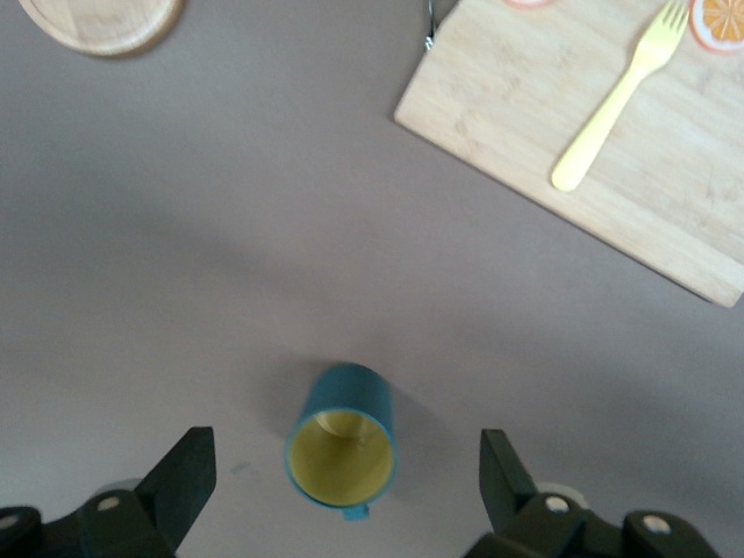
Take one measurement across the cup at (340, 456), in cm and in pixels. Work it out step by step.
Actual span: about 11.4 cm
Edges: (319, 503), (378, 376)
Apparent span = sqrt((378 - 319)^2 + (503 - 376)^2) = 140 px
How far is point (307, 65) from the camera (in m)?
0.367
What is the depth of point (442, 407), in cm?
42.1
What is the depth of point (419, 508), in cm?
44.2
